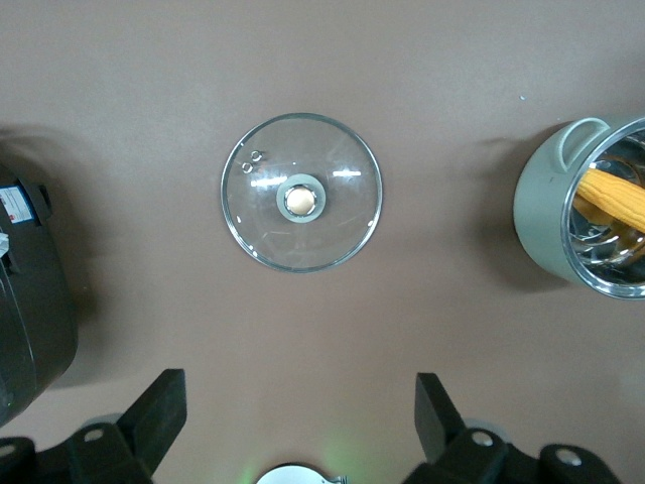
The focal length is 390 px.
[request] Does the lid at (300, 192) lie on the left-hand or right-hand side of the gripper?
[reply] left
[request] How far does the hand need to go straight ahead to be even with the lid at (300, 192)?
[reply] approx. 37.8 cm
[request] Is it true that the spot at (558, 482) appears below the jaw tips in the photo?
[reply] yes
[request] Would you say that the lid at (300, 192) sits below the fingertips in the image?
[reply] no
